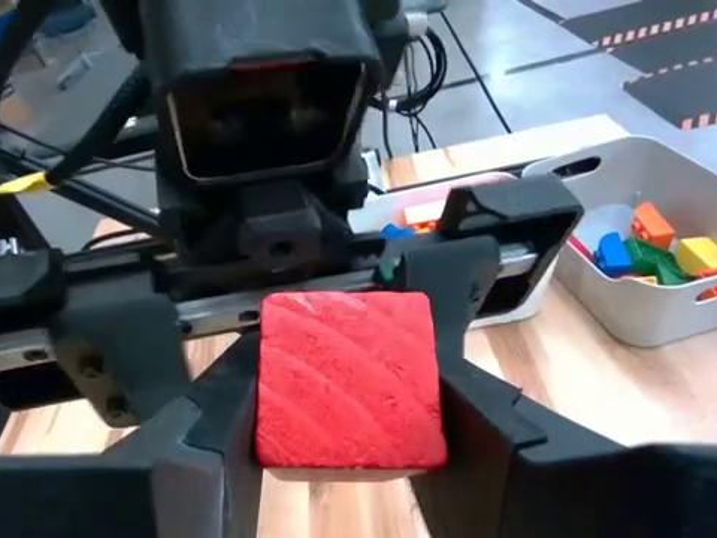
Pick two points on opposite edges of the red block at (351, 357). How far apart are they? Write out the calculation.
Real span ≈ 2.9 cm
Edge pixels: (351, 293), (351, 468)
Span in pixels = 468 - 293 = 175 px
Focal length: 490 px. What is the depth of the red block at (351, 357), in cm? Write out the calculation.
Depth = focal length · real span / span in pixels = 490 · 2.9 / 175 = 8.1 cm
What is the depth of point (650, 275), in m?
0.43
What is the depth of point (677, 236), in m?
0.47
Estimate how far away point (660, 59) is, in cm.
248.9
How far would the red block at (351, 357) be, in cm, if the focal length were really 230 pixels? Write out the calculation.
Depth = focal length · real span / span in pixels = 230 · 2.9 / 175 = 3.8 cm
